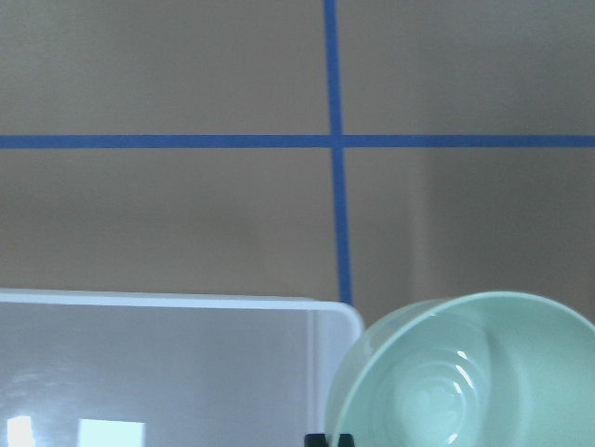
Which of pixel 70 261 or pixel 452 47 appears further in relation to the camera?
pixel 452 47

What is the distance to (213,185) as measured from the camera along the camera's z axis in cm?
33.6

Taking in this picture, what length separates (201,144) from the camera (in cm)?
33.6

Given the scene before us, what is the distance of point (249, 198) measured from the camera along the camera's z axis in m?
0.337

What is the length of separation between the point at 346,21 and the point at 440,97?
97 mm

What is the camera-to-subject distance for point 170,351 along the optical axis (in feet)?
1.069

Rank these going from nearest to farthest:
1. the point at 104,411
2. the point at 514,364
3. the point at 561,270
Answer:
1. the point at 514,364
2. the point at 104,411
3. the point at 561,270

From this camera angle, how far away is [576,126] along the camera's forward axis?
1.167 feet

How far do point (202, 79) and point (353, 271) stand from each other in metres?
0.192

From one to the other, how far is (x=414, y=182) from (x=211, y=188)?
0.527ft

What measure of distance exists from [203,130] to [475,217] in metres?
0.227

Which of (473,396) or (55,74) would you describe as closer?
(473,396)

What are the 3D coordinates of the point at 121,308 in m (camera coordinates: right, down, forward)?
(-0.133, 0.063, 0.325)

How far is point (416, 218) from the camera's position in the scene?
0.344 meters

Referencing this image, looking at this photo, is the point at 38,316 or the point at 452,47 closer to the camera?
the point at 38,316

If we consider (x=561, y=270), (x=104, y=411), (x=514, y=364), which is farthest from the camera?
(x=561, y=270)

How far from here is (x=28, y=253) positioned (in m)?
0.325

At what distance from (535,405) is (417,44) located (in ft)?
0.903

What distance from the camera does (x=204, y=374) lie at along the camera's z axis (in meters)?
0.327

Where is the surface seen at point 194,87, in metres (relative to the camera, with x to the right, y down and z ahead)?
(-0.080, -0.108, 0.338)

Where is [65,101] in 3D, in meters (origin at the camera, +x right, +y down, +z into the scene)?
(-0.178, -0.096, 0.331)

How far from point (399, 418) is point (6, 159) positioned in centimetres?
32.8

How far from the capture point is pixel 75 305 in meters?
0.323
